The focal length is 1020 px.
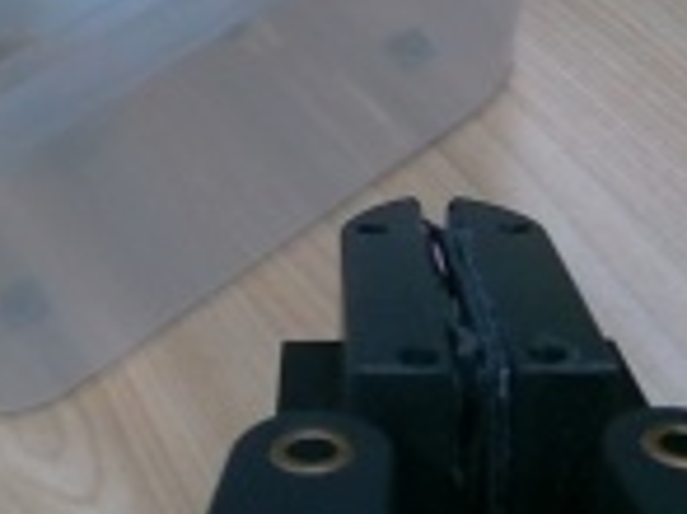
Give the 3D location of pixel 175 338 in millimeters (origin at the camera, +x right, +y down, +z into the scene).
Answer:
(-40, 19, 241)

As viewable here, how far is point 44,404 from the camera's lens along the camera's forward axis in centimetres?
23.5

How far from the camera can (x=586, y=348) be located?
82 millimetres

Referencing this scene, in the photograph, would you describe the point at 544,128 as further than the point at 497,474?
Yes

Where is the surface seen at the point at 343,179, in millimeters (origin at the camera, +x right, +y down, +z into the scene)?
(0, -19, 244)

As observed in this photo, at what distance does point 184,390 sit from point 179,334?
1.4 centimetres

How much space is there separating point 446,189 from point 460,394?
17.6 cm

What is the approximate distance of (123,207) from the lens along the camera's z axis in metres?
0.193

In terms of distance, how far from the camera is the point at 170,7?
0.516 feet

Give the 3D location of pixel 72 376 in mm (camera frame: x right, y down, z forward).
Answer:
(-61, 27, 231)

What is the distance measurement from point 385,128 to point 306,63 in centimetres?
4.6

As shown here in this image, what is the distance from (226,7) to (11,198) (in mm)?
48

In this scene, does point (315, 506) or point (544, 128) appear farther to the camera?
point (544, 128)

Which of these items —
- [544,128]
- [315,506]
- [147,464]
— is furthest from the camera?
[544,128]

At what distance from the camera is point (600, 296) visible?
0.238 m

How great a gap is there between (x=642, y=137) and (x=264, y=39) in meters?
0.120

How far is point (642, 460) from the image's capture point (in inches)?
2.69

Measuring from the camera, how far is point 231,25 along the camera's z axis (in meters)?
0.171

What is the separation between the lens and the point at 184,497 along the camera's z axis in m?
0.224

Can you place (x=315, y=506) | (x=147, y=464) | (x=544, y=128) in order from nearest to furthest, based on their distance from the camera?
1. (x=315, y=506)
2. (x=147, y=464)
3. (x=544, y=128)

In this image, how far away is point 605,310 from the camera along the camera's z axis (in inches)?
9.32

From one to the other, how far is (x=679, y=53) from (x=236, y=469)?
23.2 centimetres
